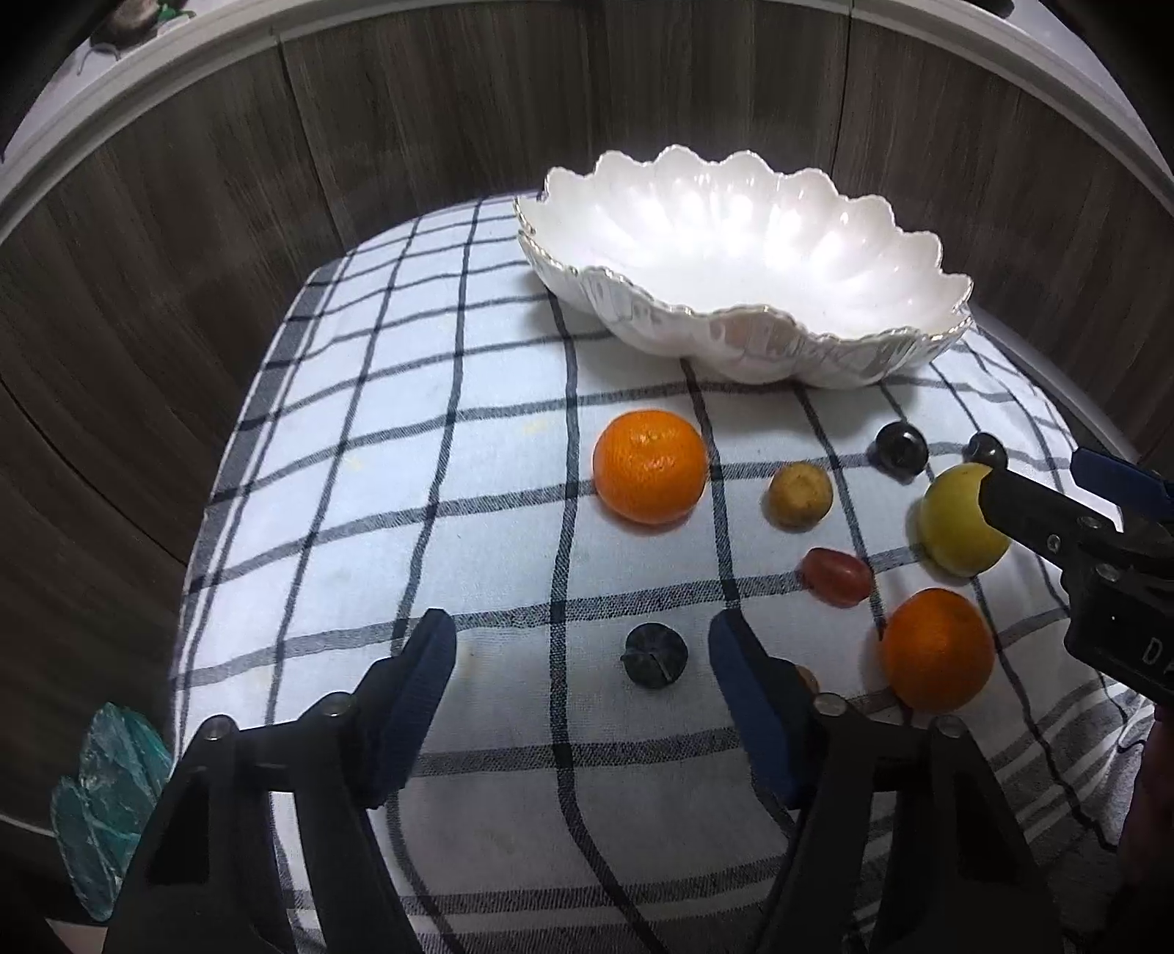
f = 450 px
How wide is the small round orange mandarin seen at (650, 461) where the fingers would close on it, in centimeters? 4.2 centimeters, roughly.
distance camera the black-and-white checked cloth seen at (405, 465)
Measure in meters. Close to 0.201 meters.
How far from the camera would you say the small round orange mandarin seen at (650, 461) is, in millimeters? 155 millimeters.
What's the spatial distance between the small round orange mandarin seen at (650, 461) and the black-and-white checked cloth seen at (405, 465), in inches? Somewhere around 4.6 inches.
